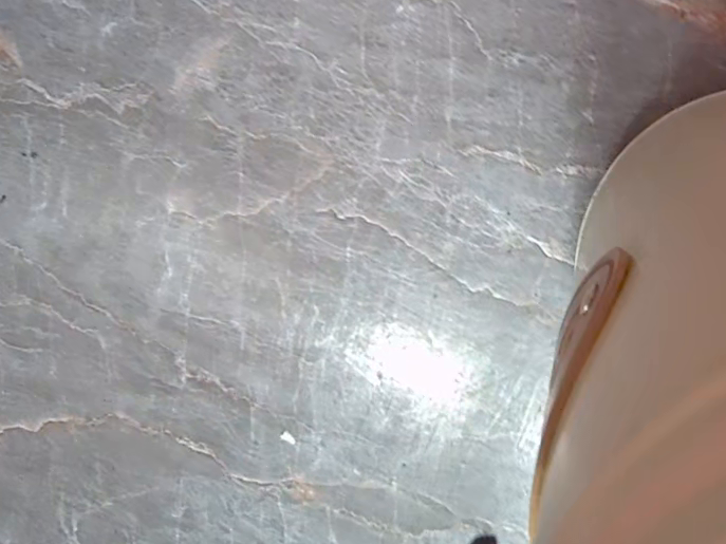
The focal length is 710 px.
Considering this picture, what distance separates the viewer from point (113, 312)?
28.7 cm

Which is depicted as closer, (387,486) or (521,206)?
(521,206)

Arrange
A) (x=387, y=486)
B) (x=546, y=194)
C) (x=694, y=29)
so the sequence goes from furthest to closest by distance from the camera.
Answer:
(x=387, y=486)
(x=546, y=194)
(x=694, y=29)

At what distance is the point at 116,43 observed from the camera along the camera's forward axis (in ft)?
0.83

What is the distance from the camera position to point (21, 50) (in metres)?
0.27

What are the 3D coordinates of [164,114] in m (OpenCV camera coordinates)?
(-0.064, -0.051, 0.254)

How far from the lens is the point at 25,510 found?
1.089ft

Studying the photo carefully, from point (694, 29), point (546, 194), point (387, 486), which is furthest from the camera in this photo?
point (387, 486)

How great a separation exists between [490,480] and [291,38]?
0.510ft

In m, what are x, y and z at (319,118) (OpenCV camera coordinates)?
(-0.012, -0.047, 0.235)

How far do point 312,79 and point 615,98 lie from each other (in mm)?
97

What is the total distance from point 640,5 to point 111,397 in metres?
0.23

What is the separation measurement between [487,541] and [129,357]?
0.718 feet

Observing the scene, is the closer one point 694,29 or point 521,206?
point 694,29

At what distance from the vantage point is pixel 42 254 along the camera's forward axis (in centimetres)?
28.9

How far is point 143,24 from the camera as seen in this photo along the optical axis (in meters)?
0.25

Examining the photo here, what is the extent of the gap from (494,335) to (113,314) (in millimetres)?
139

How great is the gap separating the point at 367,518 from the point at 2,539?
0.514ft

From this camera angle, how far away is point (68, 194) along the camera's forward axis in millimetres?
277

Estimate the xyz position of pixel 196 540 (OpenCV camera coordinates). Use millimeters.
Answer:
(-58, 93, 308)

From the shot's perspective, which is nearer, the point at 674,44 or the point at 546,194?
the point at 674,44

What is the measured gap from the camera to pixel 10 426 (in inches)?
12.62

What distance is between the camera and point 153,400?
0.963 feet
